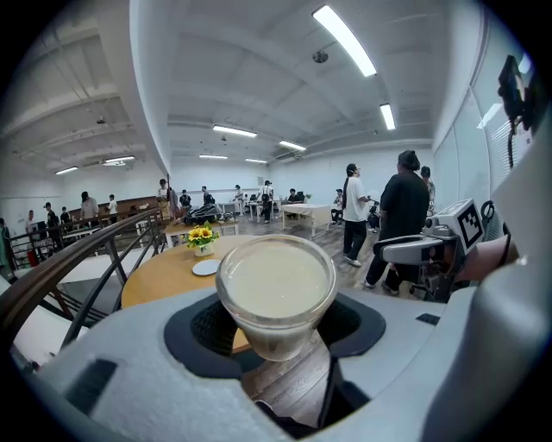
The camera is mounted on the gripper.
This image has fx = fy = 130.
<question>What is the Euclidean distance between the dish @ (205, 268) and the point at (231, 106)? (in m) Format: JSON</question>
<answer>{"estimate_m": 4.04}</answer>
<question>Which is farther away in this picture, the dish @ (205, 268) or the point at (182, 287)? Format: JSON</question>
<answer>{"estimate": "dish @ (205, 268)"}</answer>
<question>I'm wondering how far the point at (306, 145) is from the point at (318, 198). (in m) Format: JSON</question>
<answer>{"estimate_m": 2.34}</answer>
